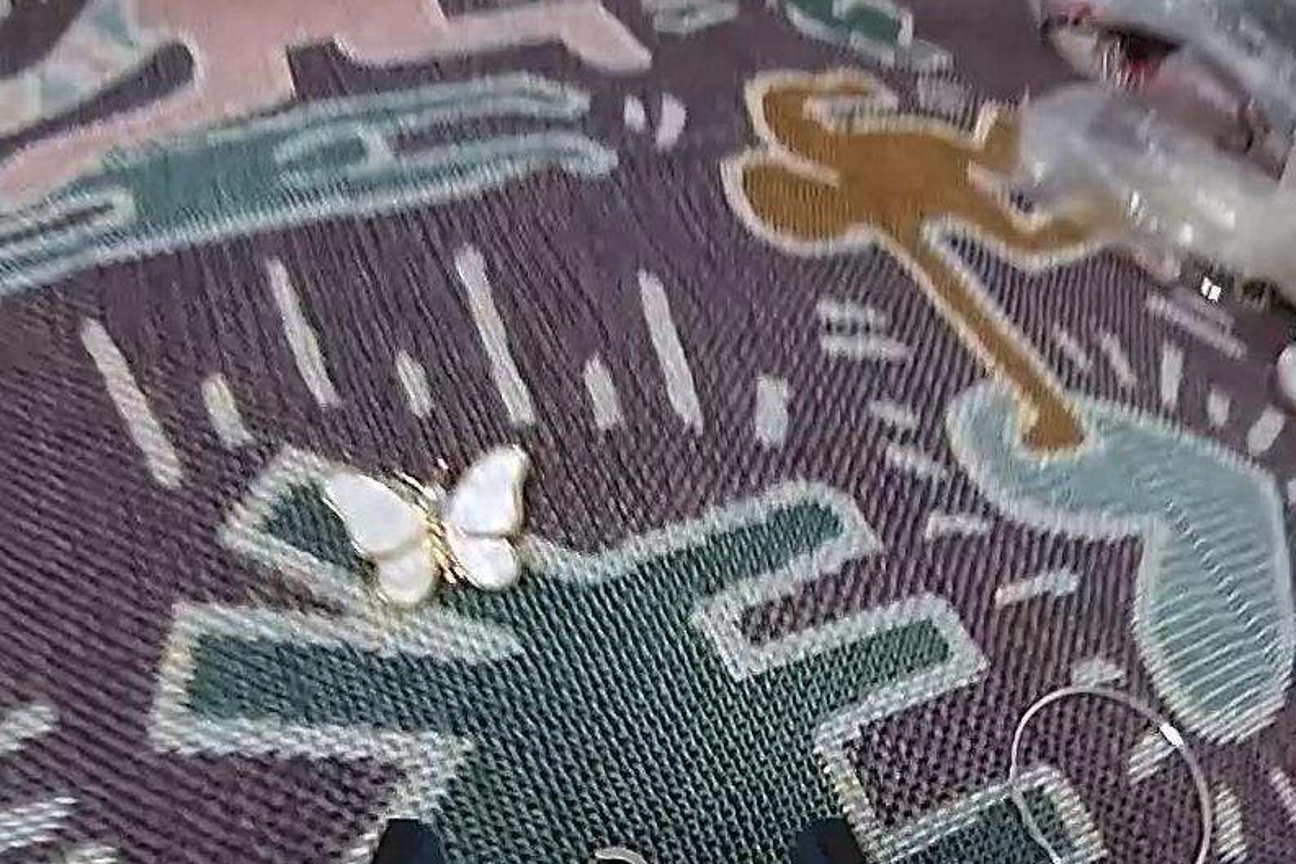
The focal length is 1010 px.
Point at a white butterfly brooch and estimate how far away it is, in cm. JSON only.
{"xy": [415, 528], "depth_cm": 18.6}
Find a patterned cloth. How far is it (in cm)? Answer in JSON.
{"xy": [61, 255], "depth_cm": 22.5}
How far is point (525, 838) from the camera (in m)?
0.162
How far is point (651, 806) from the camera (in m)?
0.169
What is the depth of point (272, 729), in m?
0.165
